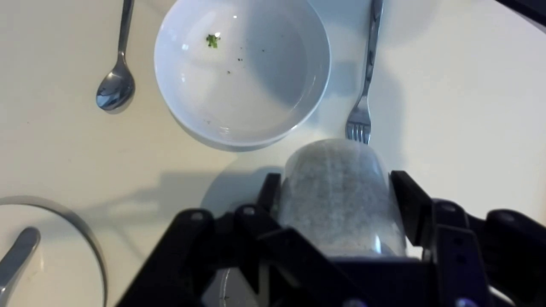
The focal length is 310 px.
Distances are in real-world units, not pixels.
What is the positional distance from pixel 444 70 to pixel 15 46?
0.511 meters

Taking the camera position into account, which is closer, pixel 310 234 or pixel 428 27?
pixel 310 234

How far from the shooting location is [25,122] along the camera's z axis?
36.6 centimetres

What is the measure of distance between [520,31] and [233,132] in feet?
1.185

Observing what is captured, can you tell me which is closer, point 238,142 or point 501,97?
point 238,142

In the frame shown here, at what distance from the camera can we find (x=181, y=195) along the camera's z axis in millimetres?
360

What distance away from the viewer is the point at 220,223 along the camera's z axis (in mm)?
121

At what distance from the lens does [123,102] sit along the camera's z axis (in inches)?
13.73

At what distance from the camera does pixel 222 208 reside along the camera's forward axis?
35.9 cm

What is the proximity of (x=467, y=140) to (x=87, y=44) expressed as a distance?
46.3 centimetres

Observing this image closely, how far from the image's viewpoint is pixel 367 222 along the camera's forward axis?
4.97 inches

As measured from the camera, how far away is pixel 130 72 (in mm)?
368

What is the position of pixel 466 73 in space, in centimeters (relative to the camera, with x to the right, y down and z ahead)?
(22.6, -9.6, 37.1)

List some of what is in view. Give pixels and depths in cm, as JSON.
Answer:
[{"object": "green scrap", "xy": [213, 41], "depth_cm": 36.0}]

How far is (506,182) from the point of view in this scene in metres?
0.363

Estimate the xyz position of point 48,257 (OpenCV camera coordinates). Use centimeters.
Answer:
(-24.7, 11.2, 34.1)

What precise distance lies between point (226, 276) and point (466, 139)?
31.5cm
